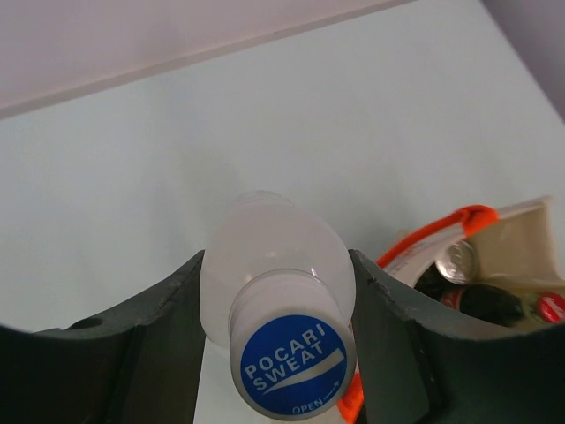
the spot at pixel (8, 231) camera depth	19 in
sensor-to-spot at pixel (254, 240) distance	5 in
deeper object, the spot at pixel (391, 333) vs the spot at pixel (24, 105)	the spot at pixel (24, 105)
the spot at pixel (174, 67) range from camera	24 in
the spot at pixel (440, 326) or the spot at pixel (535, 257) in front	the spot at pixel (440, 326)
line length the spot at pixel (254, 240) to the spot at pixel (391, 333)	2 in
